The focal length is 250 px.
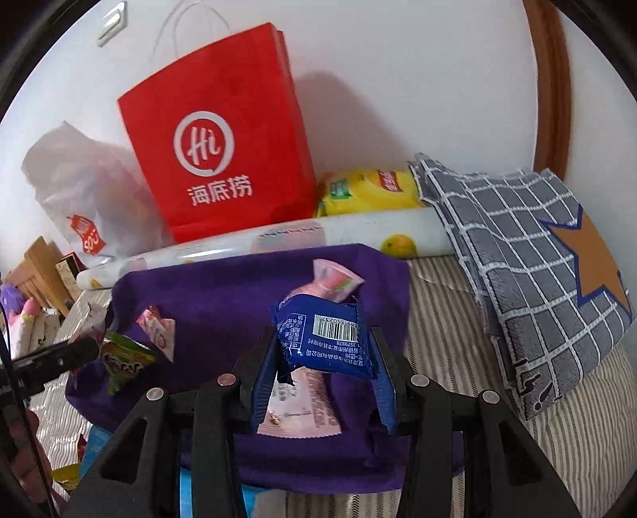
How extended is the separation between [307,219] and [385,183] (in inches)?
5.03

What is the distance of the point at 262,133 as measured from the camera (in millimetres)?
226

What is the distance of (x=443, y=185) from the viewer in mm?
218

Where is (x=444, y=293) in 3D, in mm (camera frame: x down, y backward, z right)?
(22, -226, 122)

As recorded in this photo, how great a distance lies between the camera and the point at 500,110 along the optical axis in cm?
27.7

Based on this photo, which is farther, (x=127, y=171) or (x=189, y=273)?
(x=127, y=171)

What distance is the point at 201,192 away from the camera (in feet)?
0.913

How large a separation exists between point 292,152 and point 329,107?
0.482 feet

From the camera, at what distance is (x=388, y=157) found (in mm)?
361

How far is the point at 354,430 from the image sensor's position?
0.132 meters

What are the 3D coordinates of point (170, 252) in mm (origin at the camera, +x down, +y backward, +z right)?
(-25, -276, -199)

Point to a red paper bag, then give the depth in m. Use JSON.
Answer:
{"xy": [223, 131], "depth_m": 0.223}

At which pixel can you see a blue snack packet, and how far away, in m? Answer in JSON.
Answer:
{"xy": [322, 338], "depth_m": 0.099}

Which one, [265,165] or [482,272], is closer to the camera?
[482,272]

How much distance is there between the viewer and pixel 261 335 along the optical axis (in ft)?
0.688

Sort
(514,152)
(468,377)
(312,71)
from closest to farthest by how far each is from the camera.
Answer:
(468,377)
(312,71)
(514,152)

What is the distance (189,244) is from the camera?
0.909ft

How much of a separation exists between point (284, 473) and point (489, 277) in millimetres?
197

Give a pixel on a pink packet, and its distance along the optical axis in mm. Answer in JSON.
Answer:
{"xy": [306, 406], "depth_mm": 145}

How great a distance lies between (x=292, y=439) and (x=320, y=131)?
387 mm
